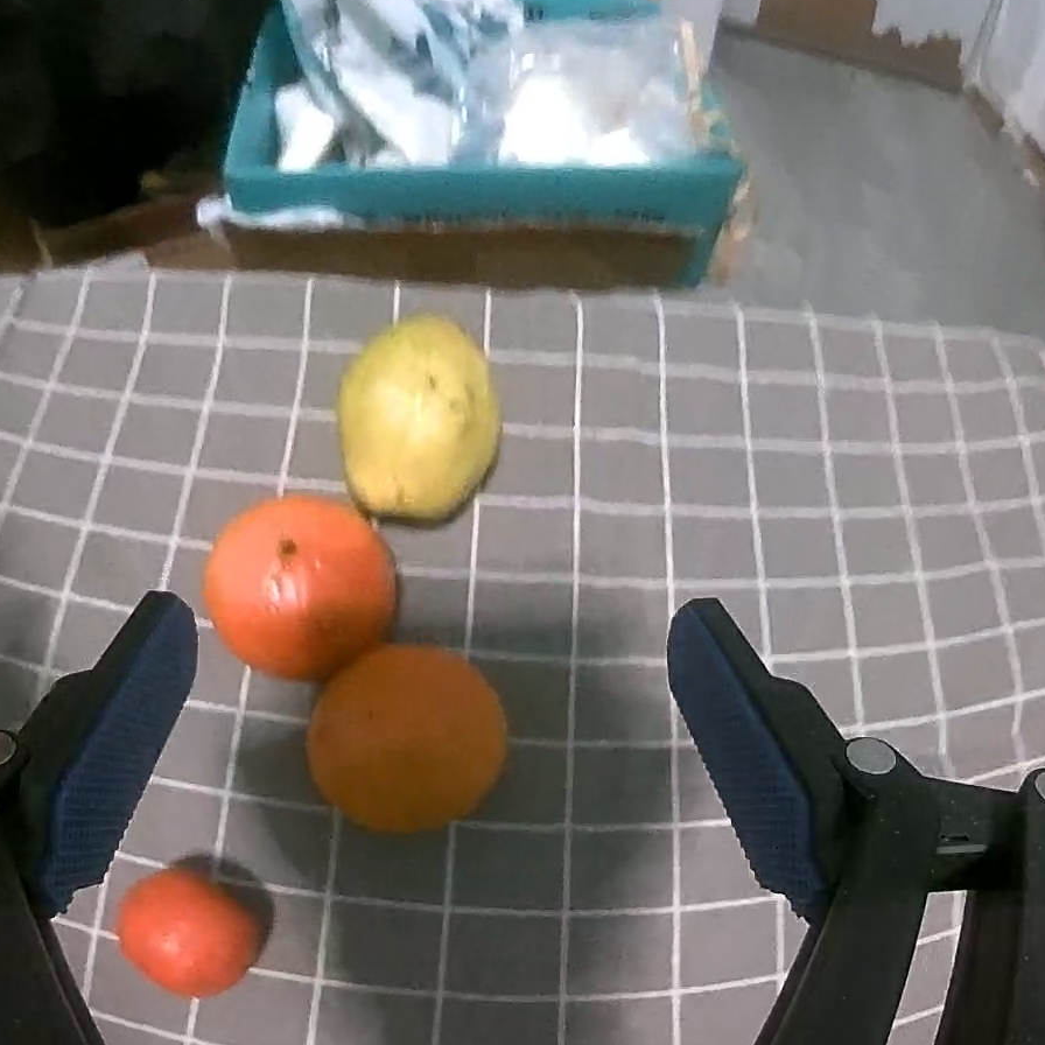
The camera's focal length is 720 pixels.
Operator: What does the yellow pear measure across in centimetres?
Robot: 5.9 centimeters
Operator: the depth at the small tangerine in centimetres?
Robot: 16.3 centimeters
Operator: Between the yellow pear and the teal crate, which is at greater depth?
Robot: the teal crate
